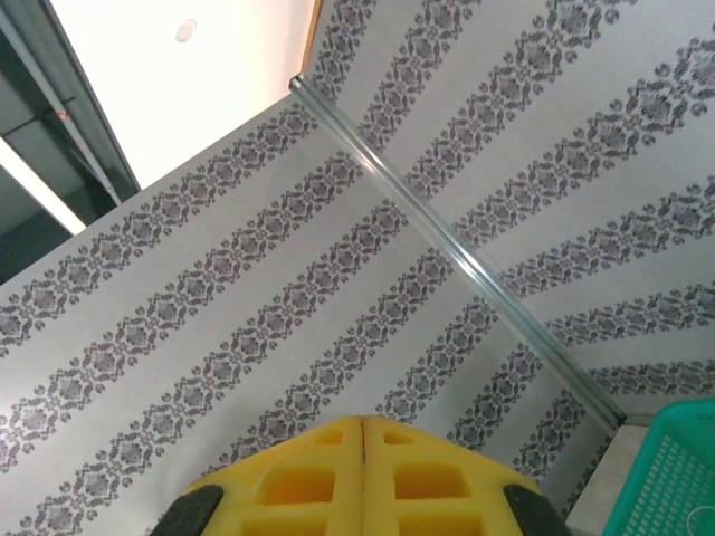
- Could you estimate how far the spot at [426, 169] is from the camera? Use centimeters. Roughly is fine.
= 82
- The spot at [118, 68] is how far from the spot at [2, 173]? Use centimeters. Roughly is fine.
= 155
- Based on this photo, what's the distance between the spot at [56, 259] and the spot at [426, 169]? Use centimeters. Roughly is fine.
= 64
